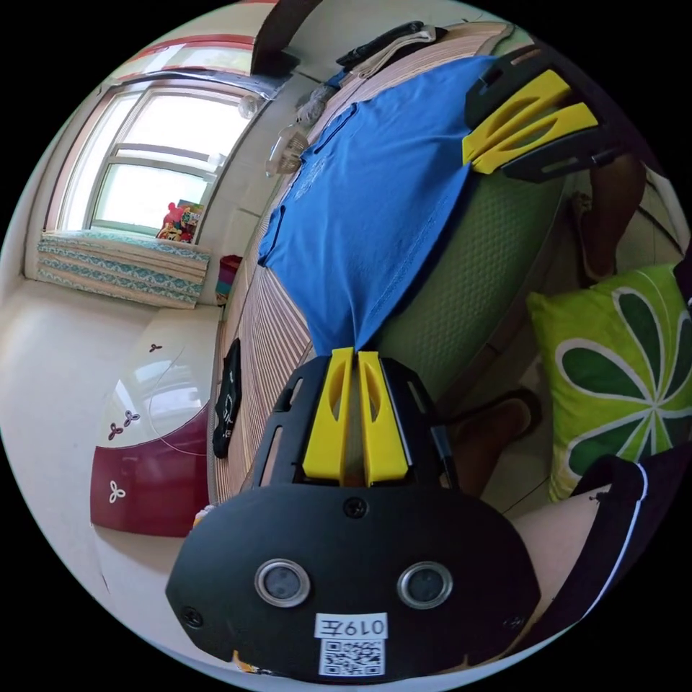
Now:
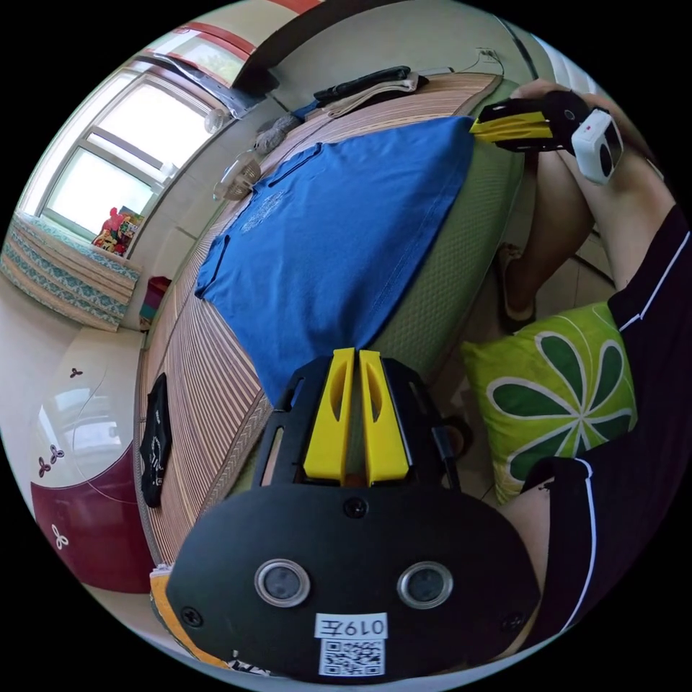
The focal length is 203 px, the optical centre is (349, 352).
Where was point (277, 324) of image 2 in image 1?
[324, 278]
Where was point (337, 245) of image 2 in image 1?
[377, 192]
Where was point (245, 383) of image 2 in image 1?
[298, 338]
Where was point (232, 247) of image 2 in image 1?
[288, 216]
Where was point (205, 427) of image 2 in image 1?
[267, 383]
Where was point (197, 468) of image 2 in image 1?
[258, 421]
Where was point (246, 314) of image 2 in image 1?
[300, 274]
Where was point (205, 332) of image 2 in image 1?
[268, 297]
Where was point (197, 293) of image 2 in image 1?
[259, 263]
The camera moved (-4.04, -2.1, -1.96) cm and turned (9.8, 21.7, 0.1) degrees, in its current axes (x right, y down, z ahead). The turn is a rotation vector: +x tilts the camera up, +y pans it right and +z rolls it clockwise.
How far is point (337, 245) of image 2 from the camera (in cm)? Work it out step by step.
Match in image 1: (377, 192)
Lens distortion: too large to triangulate
Depth ≈ 29.7 cm
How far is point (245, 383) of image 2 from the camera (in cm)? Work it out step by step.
Match in image 1: (298, 338)
Lens distortion: too large to triangulate
Depth ≈ 32.2 cm
